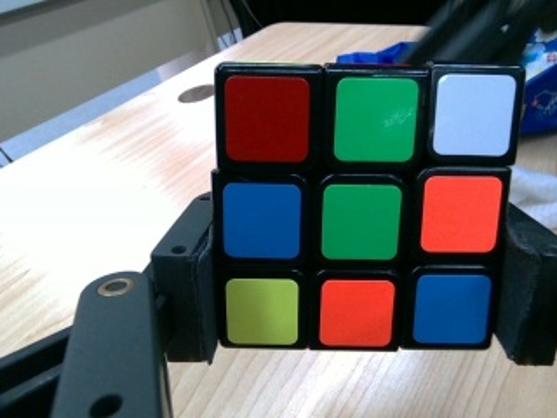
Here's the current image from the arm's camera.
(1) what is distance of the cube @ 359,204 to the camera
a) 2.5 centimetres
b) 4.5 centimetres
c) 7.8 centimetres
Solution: c
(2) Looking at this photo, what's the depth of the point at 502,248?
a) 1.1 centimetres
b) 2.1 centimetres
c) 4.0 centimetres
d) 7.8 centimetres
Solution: d
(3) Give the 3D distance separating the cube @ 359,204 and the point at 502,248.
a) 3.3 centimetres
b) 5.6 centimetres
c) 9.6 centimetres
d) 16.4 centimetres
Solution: a
